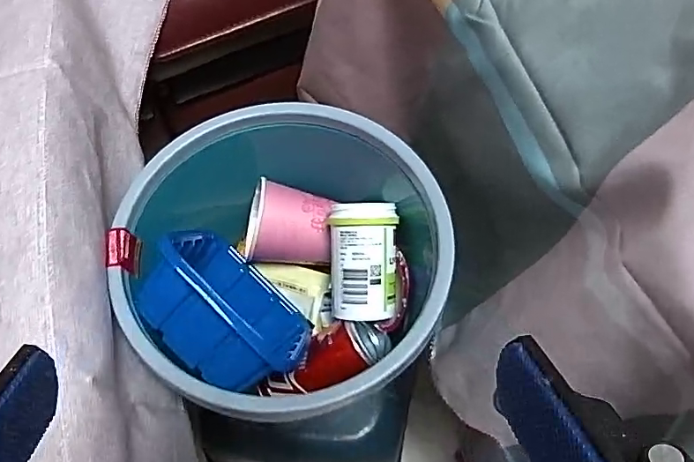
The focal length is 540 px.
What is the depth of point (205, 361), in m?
0.341
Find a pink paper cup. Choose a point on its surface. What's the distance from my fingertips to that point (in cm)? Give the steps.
Where the fingertips would meet: at (280, 343), depth ~ 12.9 cm
Pink paper cup: at (290, 222), depth ~ 43.5 cm
Forward = object depth - fingertip depth = 43.5 - 12.9 = 30.6 cm
Right of the fingertips ~ 1.0 cm
Down from the fingertips ~ -1.4 cm
Total distance = sqrt(forward**2 + right**2 + down**2) = sqrt(30.6**2 + 1.0**2 + (-1.4)**2) = 30.6 cm
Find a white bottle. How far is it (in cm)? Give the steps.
Location: (362, 262)
Edge pixels: (361, 203), (368, 323)
Size in pixels = sqrt((368 - 361)**2 + (323 - 203)**2) = 120 px
Physical size ~ 9.0 cm
Distance = focal length * physical size / size in pixels = 540 * 9.0 / 120 = 40.5 cm
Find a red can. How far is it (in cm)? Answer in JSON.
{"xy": [343, 359], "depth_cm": 38.7}
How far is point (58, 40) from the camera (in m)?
0.425
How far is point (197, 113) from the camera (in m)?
0.754
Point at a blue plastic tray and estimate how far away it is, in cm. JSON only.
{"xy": [215, 319], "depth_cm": 33.3}
